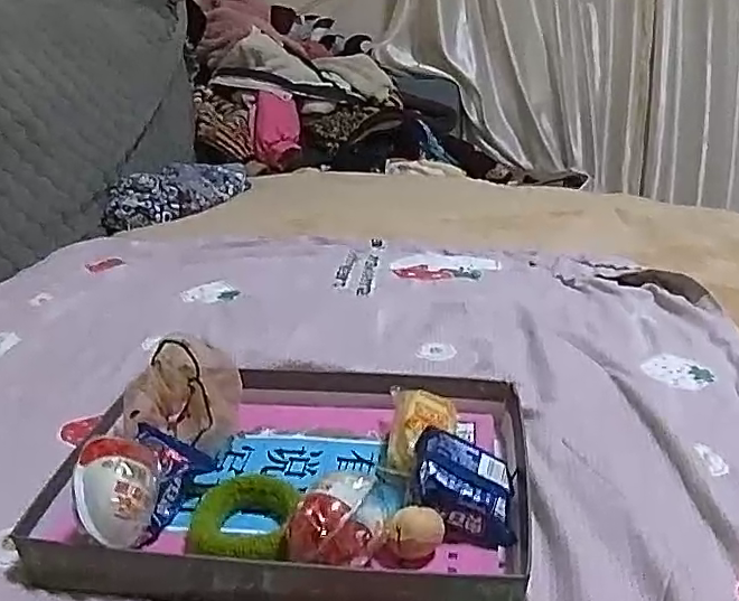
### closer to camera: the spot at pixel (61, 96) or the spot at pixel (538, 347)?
the spot at pixel (538, 347)

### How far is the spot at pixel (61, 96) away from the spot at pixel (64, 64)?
8 cm

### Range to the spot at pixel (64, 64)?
128 cm

